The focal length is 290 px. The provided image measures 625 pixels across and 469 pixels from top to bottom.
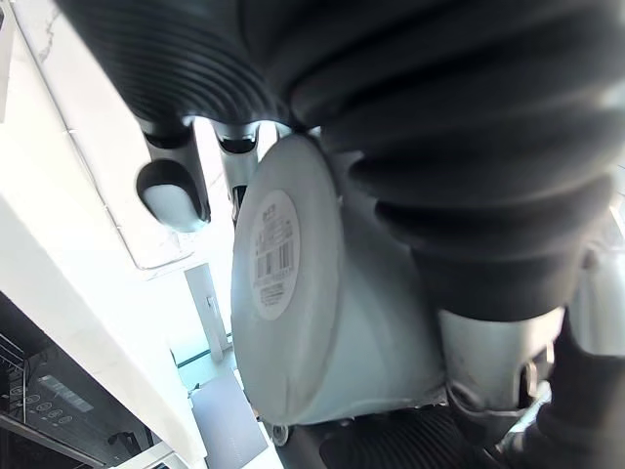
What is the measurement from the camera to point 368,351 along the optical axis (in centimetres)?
7.5

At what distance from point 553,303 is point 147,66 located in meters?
0.111

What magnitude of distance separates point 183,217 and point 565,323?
0.461 ft

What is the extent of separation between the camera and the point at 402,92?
0.048m

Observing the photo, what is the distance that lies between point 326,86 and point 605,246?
84 millimetres

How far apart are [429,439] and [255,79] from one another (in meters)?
0.107

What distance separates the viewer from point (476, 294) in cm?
6.4

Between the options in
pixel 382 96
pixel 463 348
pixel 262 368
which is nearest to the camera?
pixel 382 96

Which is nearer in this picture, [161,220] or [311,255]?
[311,255]

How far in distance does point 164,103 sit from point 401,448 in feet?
0.394

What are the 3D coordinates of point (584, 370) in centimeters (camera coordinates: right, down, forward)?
(7.0, 3.4, 7.7)

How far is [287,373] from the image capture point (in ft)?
0.275

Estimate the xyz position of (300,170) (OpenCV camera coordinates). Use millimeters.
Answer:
(-6, -20, 81)

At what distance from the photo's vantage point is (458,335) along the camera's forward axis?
0.072 metres

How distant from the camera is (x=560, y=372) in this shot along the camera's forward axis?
0.080 meters

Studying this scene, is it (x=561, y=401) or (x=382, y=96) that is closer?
(x=382, y=96)

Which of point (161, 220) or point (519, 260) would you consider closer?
point (519, 260)

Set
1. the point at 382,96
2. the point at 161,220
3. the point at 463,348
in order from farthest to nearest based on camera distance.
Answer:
the point at 161,220, the point at 463,348, the point at 382,96

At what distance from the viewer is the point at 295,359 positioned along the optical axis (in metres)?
0.081

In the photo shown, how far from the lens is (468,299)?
66 mm

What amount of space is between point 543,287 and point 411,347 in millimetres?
33

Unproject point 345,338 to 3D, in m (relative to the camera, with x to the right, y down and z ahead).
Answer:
(0.006, 0.024, 0.073)

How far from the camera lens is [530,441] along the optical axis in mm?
81
